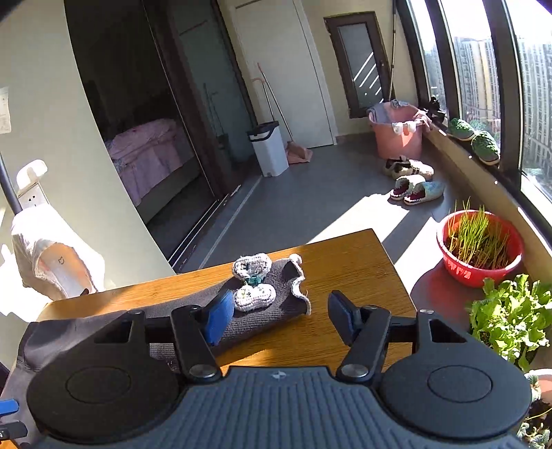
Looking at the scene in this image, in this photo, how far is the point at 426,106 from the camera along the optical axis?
171.6cm

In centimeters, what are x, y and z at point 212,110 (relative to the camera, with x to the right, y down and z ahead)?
(-53.2, -98.2, 183.7)

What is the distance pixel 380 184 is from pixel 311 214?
0.467 meters

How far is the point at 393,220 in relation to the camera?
111.8cm

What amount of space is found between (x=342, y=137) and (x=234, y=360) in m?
2.322

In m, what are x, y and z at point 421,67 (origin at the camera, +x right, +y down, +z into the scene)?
(1.170, -1.377, 1.556)

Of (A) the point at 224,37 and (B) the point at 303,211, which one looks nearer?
(B) the point at 303,211

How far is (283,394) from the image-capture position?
0.156 feet

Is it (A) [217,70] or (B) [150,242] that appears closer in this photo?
(B) [150,242]

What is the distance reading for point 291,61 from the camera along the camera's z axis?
1.834 meters

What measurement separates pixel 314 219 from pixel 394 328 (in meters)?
1.272

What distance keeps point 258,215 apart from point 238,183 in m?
0.463

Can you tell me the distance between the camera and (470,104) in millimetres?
1038

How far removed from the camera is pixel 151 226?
1.710 metres

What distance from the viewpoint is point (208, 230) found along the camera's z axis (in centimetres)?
149.0

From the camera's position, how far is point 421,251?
0.903 metres

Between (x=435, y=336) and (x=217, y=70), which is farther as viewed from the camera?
(x=217, y=70)

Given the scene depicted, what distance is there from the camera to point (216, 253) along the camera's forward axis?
4.384ft

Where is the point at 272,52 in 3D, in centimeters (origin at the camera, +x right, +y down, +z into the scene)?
(-6.1, -155.5, 181.1)

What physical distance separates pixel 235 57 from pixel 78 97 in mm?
1755

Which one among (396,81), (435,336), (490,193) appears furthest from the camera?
(396,81)

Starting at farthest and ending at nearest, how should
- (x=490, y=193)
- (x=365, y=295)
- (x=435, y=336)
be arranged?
(x=490, y=193), (x=365, y=295), (x=435, y=336)

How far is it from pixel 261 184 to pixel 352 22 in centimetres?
161.4
